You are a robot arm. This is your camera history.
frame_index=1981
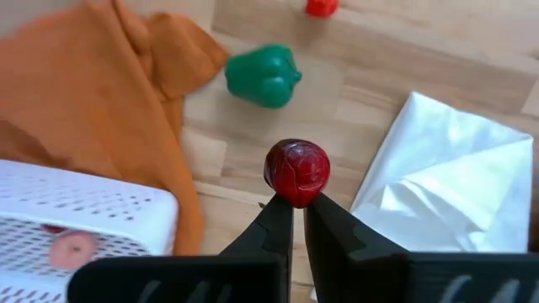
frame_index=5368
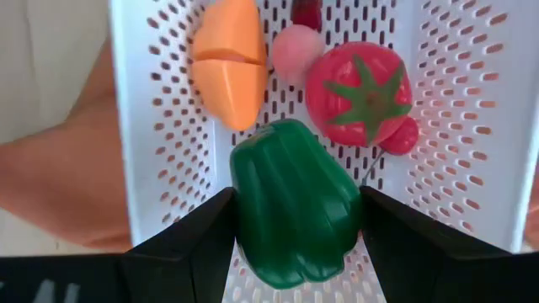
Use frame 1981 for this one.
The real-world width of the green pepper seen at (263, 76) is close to two inches.
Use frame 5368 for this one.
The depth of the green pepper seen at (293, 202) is three inches.
